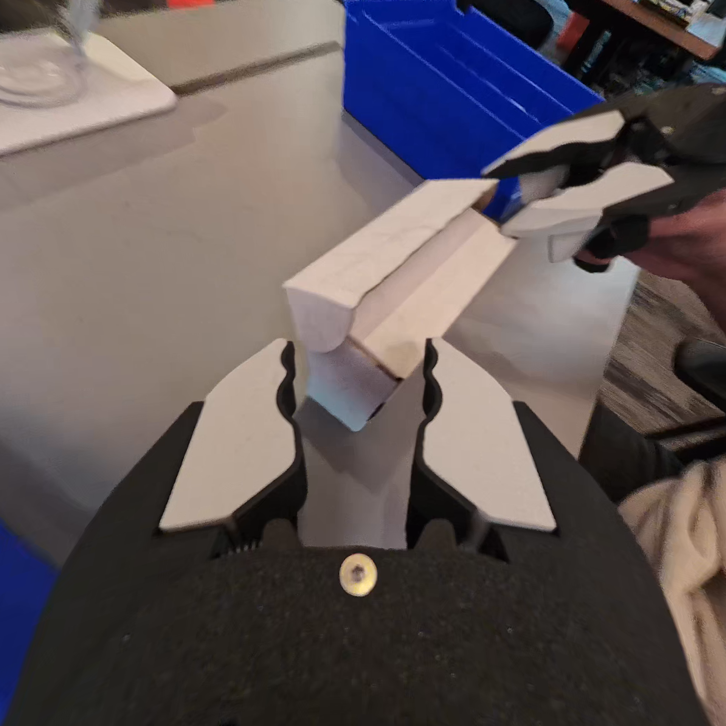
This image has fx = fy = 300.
**What depth would a depth sensor at the camera report for the spot at pixel (620, 427)?**
Around 40.0 centimetres.

**Which would the camera see as farther away: the spot at pixel (10, 615) or the spot at pixel (256, 273)?**
The spot at pixel (256, 273).

**Work out how far the spot at pixel (256, 273) is from the spot at pixel (149, 304).**
Around 8.9 centimetres.

**Could you work out the distance between the spot at pixel (256, 374) and the spot at pixel (25, 26)?**
Around 249.1 centimetres.

